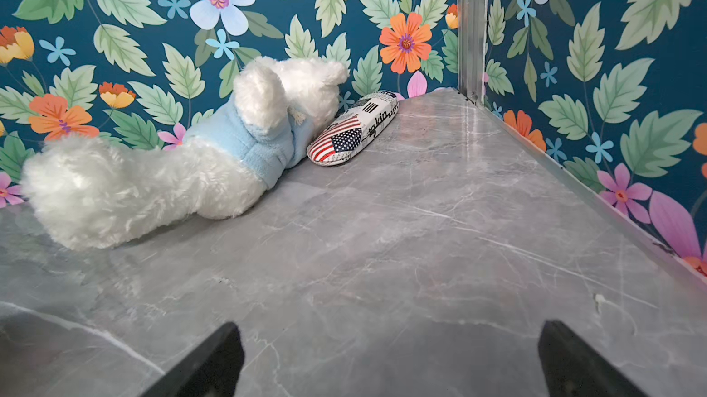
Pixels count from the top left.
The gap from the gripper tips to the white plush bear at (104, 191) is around 0.207 meters.
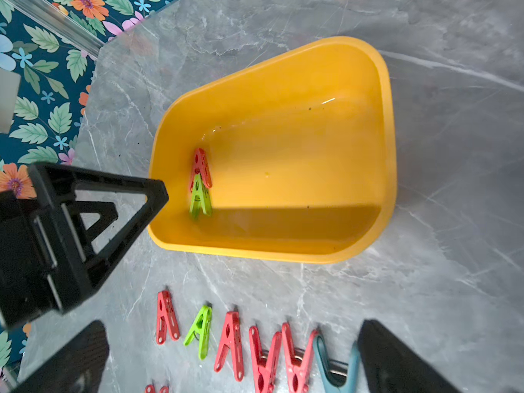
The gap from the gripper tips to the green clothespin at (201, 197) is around 0.227 meters.
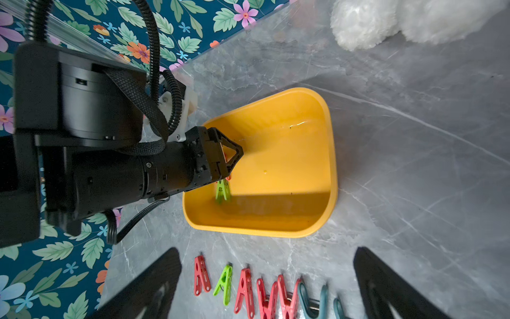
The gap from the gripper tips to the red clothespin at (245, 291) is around 0.209 meters.
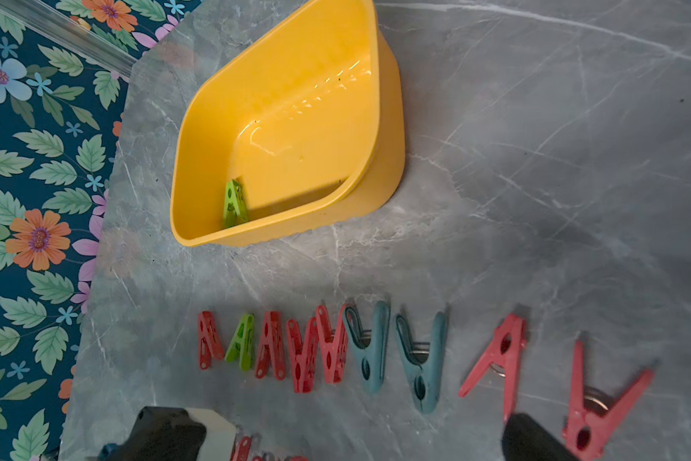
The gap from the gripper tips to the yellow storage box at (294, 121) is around 0.302 meters.
